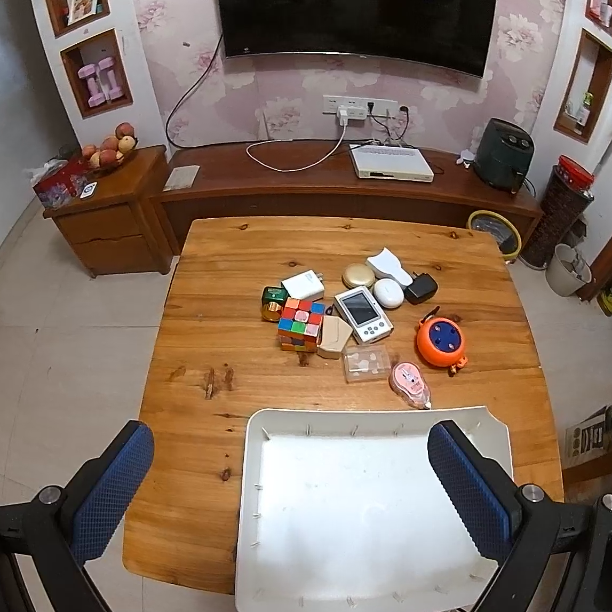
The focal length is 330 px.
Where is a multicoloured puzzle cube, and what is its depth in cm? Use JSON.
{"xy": [300, 326], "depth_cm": 43.8}
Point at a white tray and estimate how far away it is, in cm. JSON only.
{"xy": [353, 533], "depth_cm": 34.5}
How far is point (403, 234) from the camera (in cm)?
60.1
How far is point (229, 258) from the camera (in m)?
0.58
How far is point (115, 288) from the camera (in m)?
1.41
